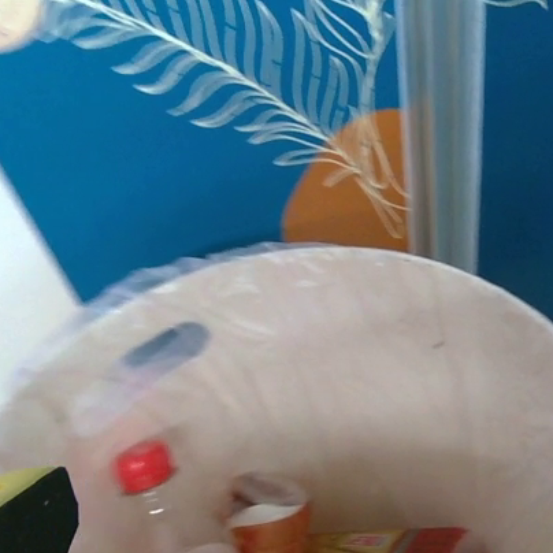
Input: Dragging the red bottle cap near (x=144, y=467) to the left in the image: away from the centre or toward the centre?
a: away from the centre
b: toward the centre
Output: a: away from the centre
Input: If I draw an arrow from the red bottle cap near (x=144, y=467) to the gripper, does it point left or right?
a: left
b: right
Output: b: right
